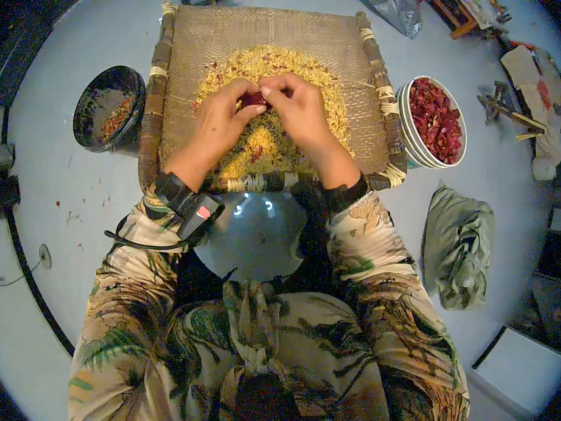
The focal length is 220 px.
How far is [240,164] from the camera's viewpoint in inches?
18.22

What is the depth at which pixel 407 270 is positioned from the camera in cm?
25.3

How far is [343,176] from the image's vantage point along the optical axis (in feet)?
0.869

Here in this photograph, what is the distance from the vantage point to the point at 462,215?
67.4cm

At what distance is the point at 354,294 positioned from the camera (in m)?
0.256

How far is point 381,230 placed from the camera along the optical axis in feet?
0.891

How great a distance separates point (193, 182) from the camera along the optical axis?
0.262 meters

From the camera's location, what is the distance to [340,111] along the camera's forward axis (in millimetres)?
488

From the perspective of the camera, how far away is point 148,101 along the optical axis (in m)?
0.380
